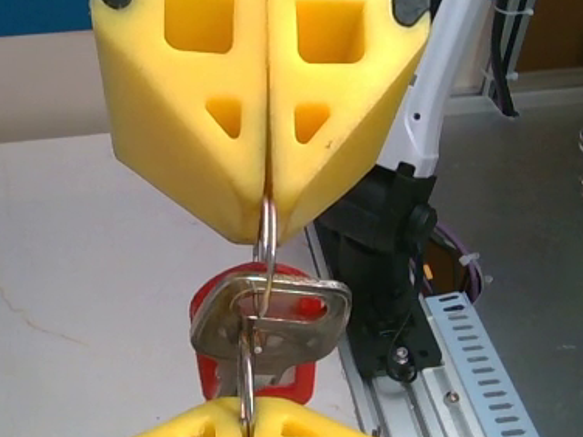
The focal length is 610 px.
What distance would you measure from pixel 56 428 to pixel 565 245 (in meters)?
0.498

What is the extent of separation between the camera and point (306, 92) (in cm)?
8.5

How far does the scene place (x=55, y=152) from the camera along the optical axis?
712 millimetres

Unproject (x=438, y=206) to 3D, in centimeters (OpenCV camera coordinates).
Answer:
(15.4, -1.3, 66.0)

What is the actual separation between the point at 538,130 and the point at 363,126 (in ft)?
2.425

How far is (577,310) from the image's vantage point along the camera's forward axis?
1.849 feet

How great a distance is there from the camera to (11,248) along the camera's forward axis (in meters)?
0.596

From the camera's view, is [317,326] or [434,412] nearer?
[317,326]

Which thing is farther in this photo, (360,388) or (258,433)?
(360,388)

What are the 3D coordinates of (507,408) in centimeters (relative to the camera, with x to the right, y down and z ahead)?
(16.7, 14.7, 49.0)

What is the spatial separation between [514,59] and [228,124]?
77.6 cm

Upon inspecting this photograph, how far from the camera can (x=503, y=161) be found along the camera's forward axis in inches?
28.28

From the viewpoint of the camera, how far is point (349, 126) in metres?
0.086

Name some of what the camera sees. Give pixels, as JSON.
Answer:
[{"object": "keyring", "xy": [270, 240]}, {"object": "red key", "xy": [301, 383]}]

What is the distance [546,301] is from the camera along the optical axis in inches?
22.44

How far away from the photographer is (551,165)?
2.347ft

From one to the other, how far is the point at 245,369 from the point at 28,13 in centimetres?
68.0

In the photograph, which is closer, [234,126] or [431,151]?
[234,126]
